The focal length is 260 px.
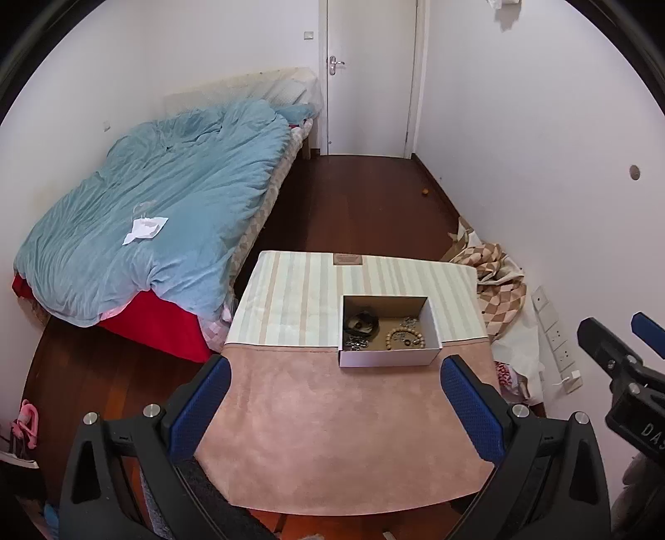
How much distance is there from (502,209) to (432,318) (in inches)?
37.93

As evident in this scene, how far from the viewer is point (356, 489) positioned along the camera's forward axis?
0.304 m

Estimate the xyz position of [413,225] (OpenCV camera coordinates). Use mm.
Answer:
(505, -356, 1540)

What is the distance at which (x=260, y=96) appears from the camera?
5.647 feet

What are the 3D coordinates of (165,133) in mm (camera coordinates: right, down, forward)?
(-1312, -1153, 1408)

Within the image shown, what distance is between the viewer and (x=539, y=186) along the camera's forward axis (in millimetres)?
725

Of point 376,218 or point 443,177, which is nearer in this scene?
point 376,218

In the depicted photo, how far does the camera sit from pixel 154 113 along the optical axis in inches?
66.07

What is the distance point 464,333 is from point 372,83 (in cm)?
231.6

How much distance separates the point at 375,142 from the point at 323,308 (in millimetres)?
2281

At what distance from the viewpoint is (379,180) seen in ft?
6.447

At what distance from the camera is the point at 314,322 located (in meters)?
0.525

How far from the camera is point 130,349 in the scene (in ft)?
2.910

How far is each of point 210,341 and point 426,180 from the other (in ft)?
6.927

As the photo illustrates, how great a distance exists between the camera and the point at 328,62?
1.630 m

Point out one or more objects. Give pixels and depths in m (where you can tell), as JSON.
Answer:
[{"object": "wooden bead bracelet", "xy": [405, 337]}, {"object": "open cardboard box", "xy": [389, 357], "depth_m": 0.424}, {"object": "table", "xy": [341, 449], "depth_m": 0.353}, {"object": "black watch", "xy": [363, 323], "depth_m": 0.521}, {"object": "blue duvet", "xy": [158, 224], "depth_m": 0.488}]

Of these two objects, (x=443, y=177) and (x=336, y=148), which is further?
(x=336, y=148)

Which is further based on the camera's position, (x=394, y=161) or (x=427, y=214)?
(x=394, y=161)
